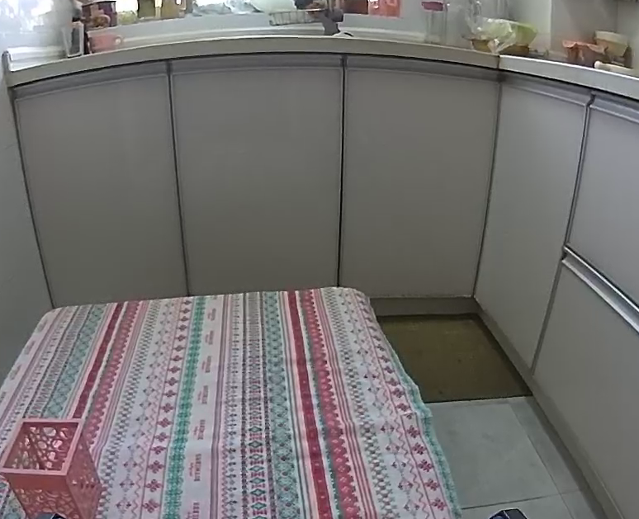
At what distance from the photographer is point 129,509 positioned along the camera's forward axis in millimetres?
467

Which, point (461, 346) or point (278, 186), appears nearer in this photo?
point (278, 186)

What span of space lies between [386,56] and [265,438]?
956mm

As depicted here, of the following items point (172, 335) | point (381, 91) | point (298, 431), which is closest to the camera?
point (298, 431)

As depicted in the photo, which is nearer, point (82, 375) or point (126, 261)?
point (82, 375)

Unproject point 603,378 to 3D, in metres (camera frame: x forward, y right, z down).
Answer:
(0.841, 0.542, 0.195)

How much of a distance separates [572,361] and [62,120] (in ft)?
4.207

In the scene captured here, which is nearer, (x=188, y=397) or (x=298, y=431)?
(x=298, y=431)

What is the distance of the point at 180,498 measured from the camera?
0.489m

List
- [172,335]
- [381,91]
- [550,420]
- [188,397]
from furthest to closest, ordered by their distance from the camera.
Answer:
[381,91]
[550,420]
[172,335]
[188,397]

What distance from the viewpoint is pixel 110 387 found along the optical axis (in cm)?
66.7

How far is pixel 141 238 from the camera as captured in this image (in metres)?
1.270

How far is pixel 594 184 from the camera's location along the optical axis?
87.2 centimetres

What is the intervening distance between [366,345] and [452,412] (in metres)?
0.469

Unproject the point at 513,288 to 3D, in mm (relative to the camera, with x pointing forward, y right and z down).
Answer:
(1229, 490, 56)

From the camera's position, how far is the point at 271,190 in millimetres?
1269

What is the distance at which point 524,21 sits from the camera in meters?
1.504

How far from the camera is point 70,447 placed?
41.8 cm

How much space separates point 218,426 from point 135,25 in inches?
58.17

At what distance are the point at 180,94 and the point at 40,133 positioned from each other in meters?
0.365

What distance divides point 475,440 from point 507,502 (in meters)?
0.183

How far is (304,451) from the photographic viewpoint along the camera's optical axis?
0.562 m

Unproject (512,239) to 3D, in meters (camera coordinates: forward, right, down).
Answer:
(1.222, 0.482, -0.066)
